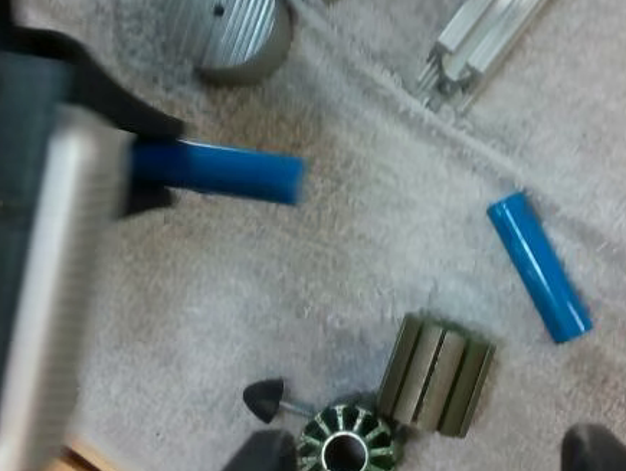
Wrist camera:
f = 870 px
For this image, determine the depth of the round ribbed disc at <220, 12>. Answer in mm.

379 mm

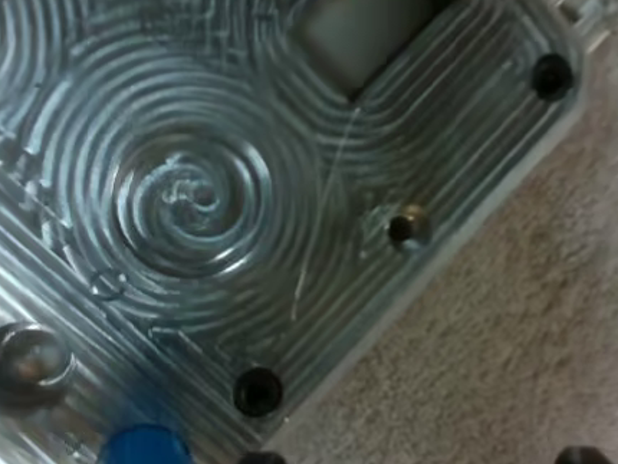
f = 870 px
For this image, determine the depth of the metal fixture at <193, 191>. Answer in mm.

178 mm

